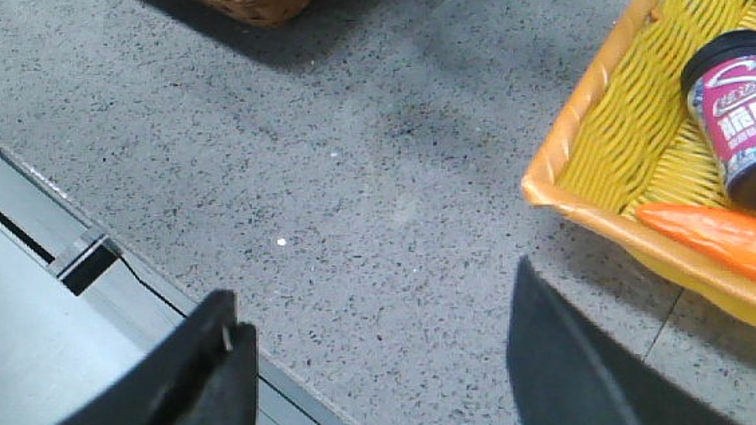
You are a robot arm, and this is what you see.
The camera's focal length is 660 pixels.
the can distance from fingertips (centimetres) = 27.4
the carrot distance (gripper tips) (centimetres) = 23.5
